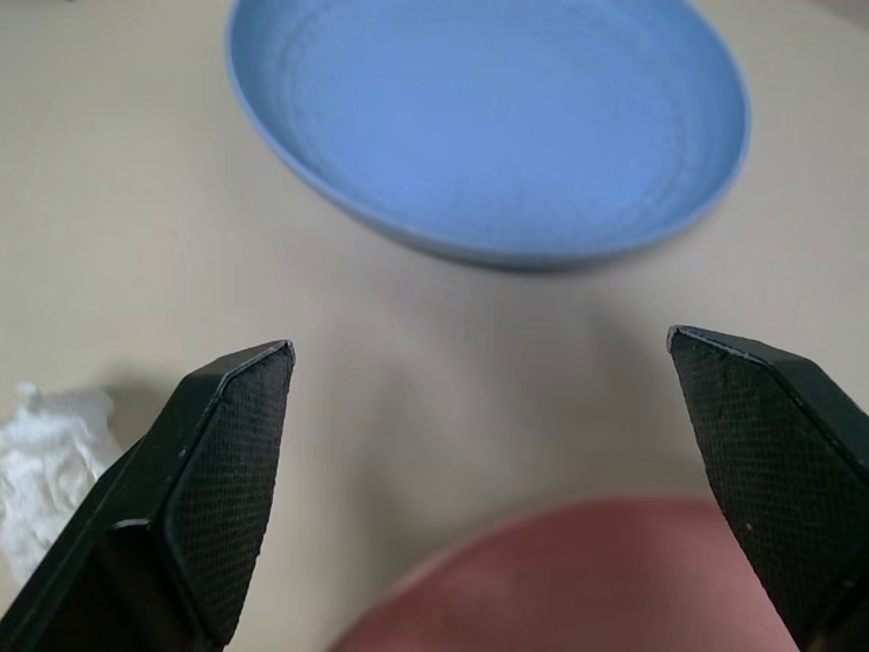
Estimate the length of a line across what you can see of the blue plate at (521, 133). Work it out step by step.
Actual span ≈ 17.3 cm
Edges: (262, 133), (747, 133)
Span in pixels = 747 − 262 = 485 px
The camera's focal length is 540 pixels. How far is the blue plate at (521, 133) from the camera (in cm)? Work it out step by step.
Distance = focal length × actual span ÷ span in pixels = 540 × 17.3 ÷ 485 = 19.3 cm
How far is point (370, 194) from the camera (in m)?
0.180
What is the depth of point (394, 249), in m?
0.178
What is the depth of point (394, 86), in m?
0.213
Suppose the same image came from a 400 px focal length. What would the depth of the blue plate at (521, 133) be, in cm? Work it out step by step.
Distance = focal length × actual span ÷ span in pixels = 400 × 17.3 ÷ 485 = 14.3 cm
